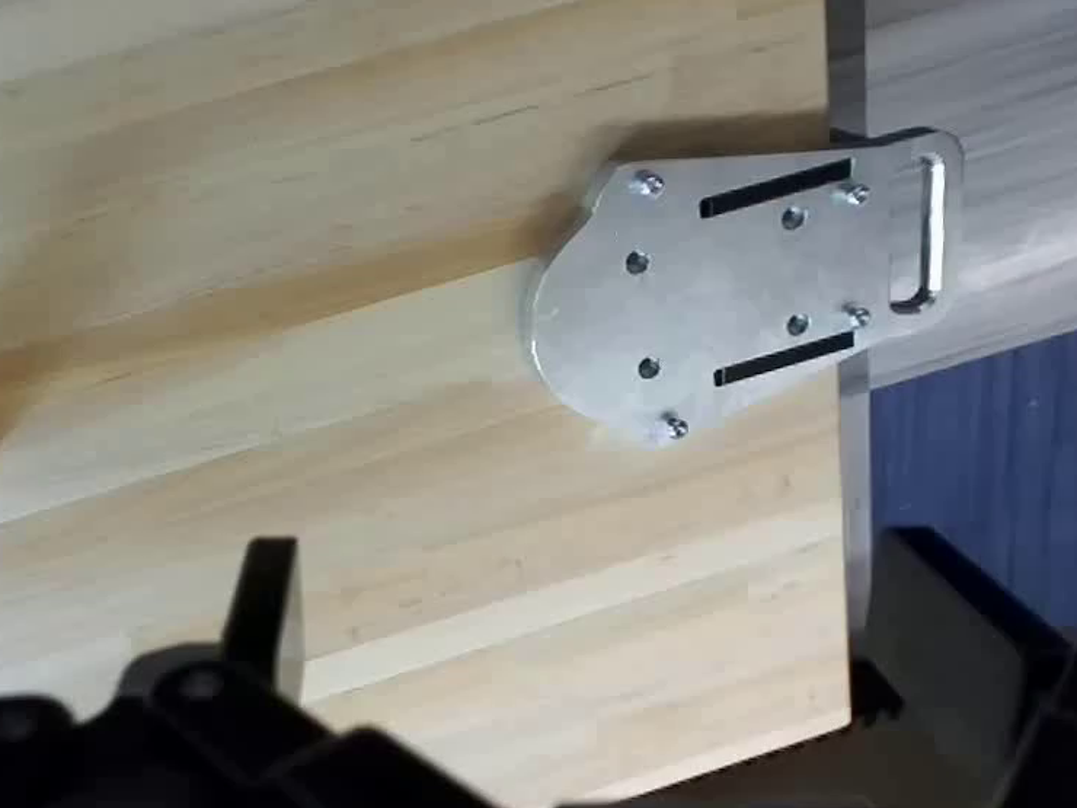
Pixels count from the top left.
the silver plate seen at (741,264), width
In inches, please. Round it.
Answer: About 6 inches across.
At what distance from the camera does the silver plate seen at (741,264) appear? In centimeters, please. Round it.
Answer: The camera is 65 centimeters from the silver plate seen at (741,264).
